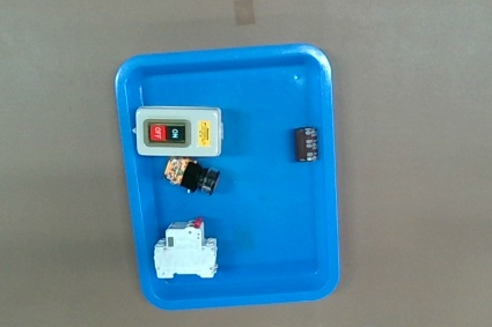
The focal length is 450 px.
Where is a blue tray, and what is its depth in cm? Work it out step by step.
Location: (271, 209)
Edges: (221, 50), (239, 304)
Apparent size = √((239 − 221)² + (304 − 50)²) = 255 px
Physical size ≈ 33.0 cm
Depth = focal length × physical size ÷ apparent size = 450 × 33.0 ÷ 255 = 58.2 cm
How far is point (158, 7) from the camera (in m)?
0.555
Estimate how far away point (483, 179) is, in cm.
60.3
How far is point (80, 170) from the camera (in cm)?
59.4
